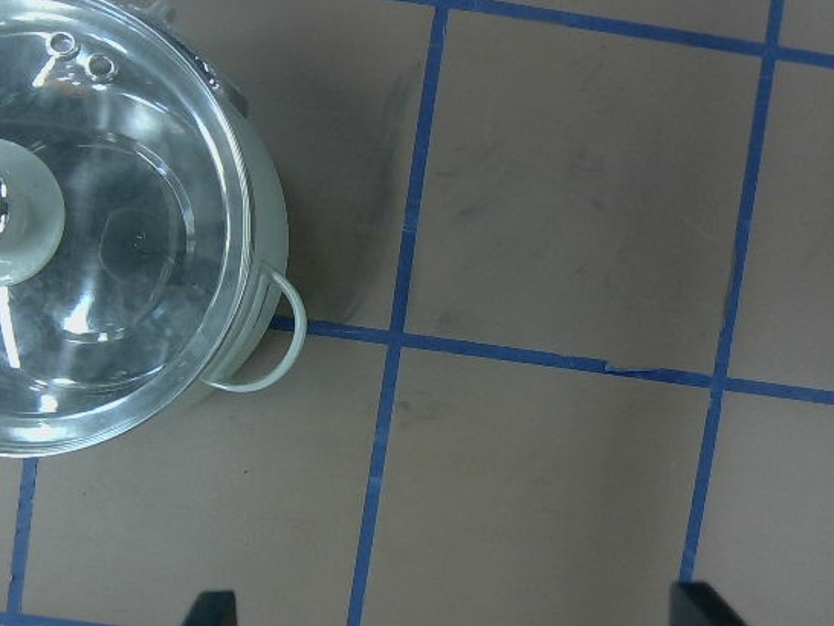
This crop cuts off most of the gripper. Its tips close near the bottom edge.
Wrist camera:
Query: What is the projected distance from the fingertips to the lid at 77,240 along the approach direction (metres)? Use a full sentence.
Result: To be level with the lid at 77,240, the gripper must still advance 0.243 m.
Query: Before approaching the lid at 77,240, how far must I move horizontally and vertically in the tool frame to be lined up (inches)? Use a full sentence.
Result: The alignment correction needed for the lid at 77,240 in the gripper's frame is 7.5 in to the left and 3.6 in up.
